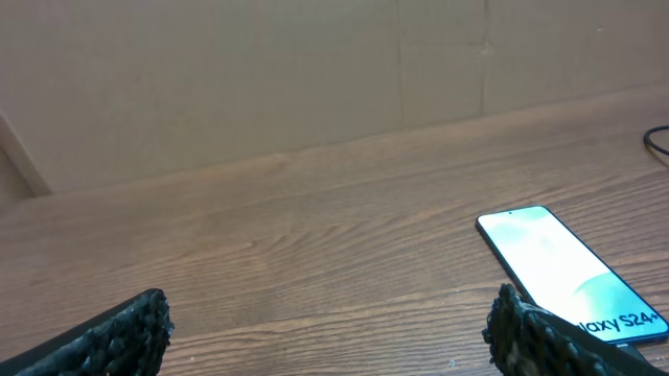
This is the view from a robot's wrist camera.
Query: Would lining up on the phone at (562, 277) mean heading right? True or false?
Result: True
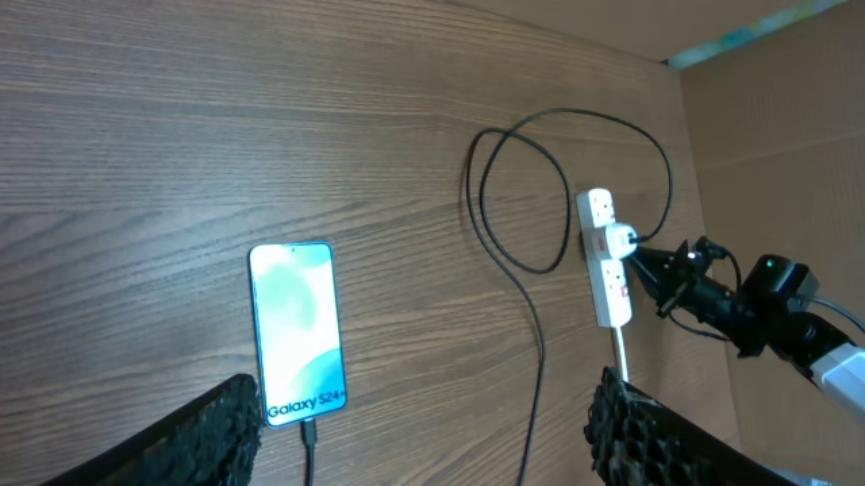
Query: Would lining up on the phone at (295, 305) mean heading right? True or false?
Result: False
